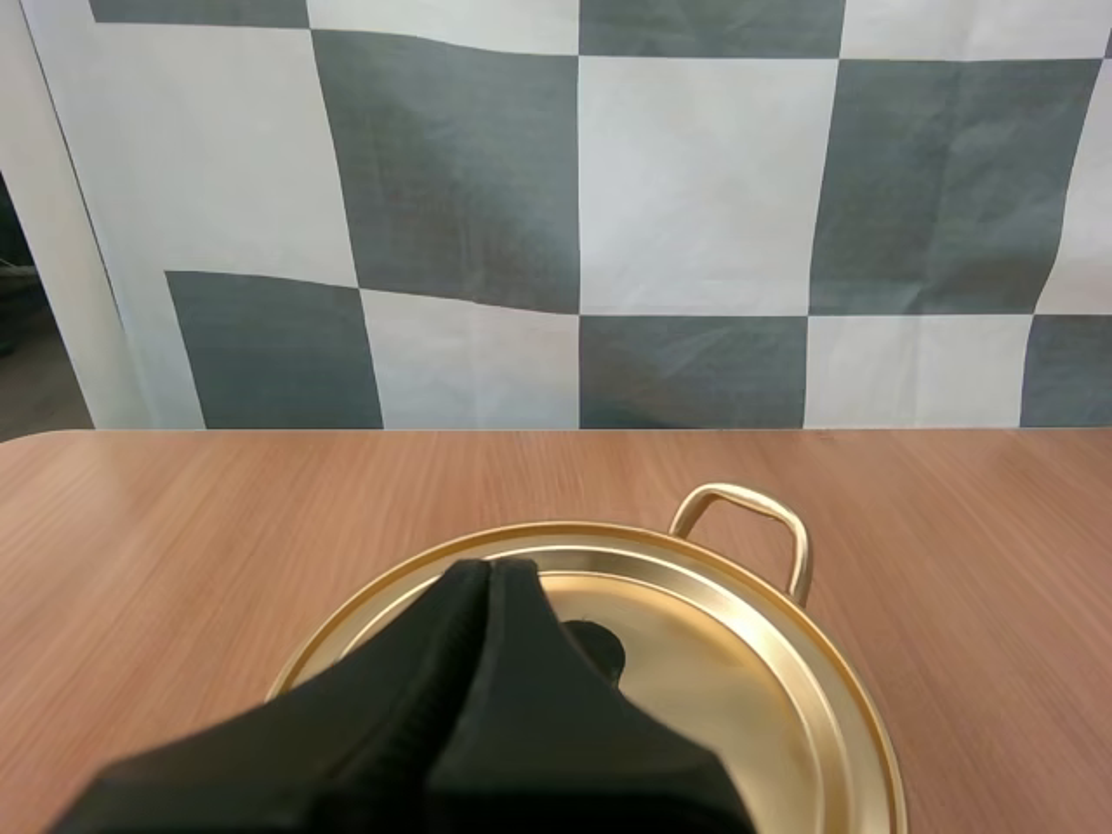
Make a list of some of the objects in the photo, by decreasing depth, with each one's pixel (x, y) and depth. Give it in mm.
- checkered fabric curtain: [304, 212], 445 mm
- gold pot lid: [735, 664], 210 mm

